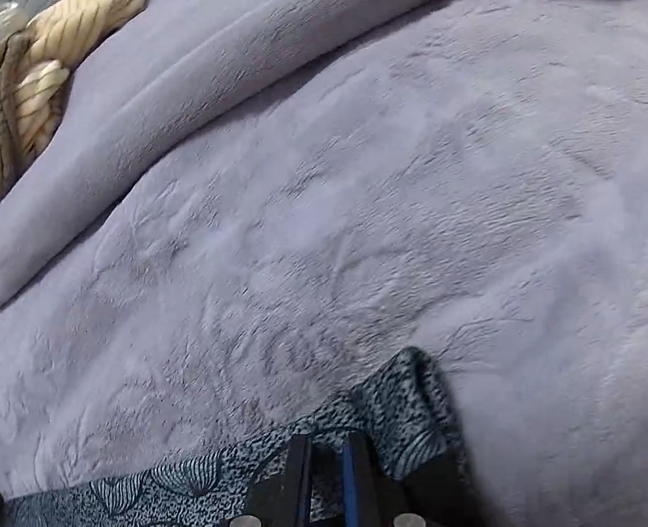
Q: So how far away from us is the pants at (403, 415) in this picture?
A: Roughly 98 mm
Q: So how far away from us is the spot at pixel (364, 266) in this picture?
A: Roughly 126 mm
Q: So how far away from us is the spot at pixel (405, 63) in this picture?
A: Roughly 156 mm
Q: So how far away from us is the spot at pixel (549, 183) in this picture?
A: Roughly 113 mm
